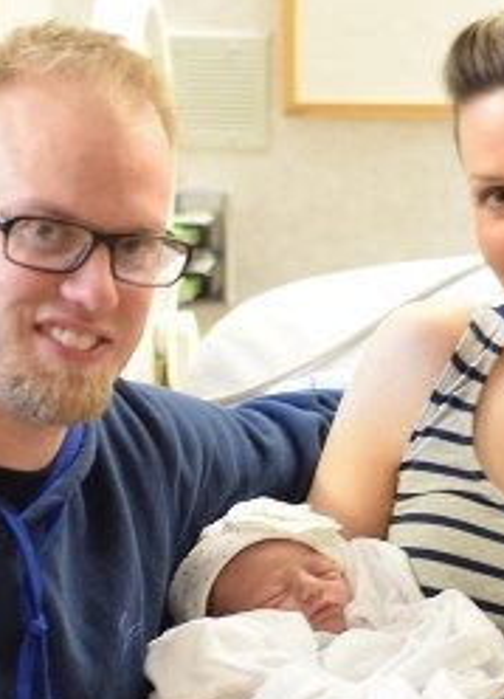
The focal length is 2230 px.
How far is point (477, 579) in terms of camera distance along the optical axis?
1.94 m

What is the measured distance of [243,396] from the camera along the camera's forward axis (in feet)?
8.37

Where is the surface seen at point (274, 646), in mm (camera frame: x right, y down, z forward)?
(19, 245, 1833)

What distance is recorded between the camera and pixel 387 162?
3.30m

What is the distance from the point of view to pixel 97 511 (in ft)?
5.91

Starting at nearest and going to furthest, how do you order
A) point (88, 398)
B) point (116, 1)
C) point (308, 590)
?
point (88, 398), point (308, 590), point (116, 1)

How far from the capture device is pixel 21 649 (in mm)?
1613

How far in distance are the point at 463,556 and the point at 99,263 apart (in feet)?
1.72

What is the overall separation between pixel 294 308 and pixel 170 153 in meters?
1.04

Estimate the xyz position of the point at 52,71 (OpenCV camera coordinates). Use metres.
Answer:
(-0.14, -0.20, 1.62)

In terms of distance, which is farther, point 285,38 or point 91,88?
point 285,38

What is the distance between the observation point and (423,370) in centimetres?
206

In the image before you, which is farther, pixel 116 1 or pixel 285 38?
pixel 285 38

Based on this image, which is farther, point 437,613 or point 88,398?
point 437,613

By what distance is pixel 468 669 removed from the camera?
1840 millimetres

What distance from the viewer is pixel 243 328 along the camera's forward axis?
8.71 ft

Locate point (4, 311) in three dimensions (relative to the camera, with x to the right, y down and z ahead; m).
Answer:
(-0.17, -0.03, 1.56)

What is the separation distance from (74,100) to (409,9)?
170cm

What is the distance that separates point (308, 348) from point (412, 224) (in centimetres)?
69

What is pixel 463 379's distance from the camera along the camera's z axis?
2042 mm

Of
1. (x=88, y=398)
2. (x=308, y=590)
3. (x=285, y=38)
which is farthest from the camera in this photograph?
(x=285, y=38)

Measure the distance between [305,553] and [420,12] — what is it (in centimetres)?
150

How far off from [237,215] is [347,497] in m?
1.32
